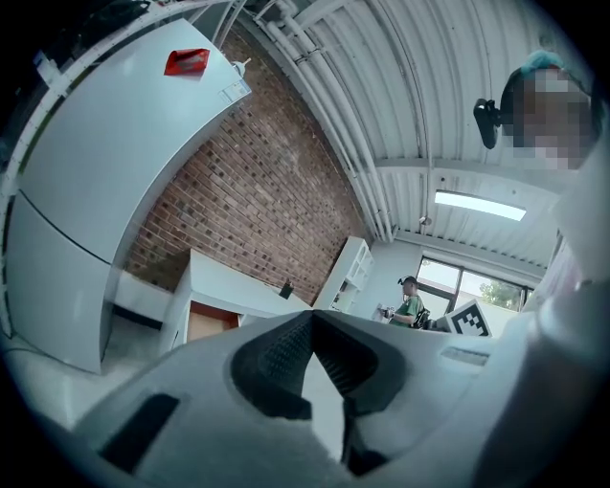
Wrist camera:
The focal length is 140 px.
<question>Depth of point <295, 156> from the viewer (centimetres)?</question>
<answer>Around 133.6 centimetres</answer>
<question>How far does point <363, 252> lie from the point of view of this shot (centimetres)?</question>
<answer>Around 221.8 centimetres</answer>
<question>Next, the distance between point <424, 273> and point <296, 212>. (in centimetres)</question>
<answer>Around 307.3 centimetres</answer>
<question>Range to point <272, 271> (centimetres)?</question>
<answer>Around 151.1 centimetres</answer>
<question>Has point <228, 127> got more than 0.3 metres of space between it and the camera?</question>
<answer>Yes</answer>
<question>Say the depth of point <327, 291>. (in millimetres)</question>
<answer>Around 2058 millimetres</answer>
